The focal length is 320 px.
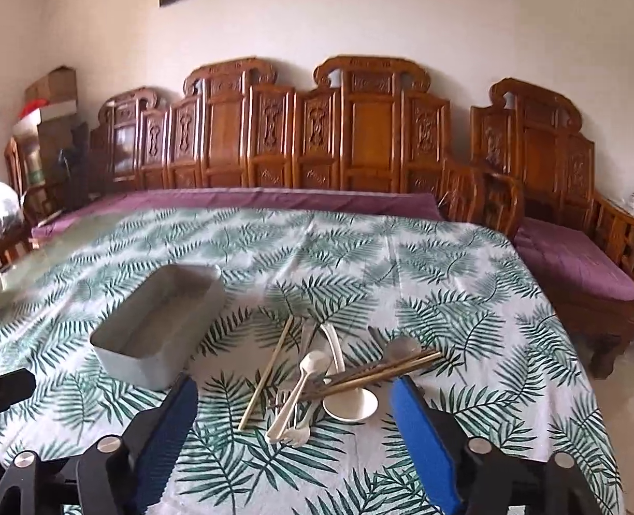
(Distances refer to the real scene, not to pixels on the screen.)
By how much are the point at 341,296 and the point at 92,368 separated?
38.5 cm

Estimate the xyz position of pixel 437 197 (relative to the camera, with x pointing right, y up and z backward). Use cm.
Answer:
(52.8, 27.1, -132.1)

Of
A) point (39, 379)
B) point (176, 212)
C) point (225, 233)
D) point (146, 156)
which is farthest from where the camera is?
point (146, 156)

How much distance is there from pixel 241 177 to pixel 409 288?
1.203 m

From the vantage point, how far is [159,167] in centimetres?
157.6

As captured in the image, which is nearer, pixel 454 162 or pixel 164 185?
pixel 454 162

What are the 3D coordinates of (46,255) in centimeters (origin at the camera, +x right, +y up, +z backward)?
(-77.1, 3.7, -67.8)

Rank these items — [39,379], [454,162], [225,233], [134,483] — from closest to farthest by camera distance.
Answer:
[134,483]
[39,379]
[225,233]
[454,162]

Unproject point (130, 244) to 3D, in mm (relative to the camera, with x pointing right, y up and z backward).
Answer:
(-457, 44, -693)

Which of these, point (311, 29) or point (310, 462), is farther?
point (311, 29)

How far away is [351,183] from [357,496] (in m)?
1.311

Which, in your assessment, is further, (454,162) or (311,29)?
(311,29)

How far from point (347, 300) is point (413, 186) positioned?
1.024m

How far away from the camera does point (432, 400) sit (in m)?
0.312

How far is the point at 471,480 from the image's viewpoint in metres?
0.061

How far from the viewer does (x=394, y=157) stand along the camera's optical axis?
4.365 feet

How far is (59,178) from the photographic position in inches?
56.98

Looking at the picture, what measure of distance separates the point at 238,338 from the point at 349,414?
18.6cm

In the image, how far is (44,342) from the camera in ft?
1.211

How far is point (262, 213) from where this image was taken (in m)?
0.827

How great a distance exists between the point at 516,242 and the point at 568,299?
25.4cm

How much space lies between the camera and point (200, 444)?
0.853ft

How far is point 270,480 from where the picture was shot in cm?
23.1
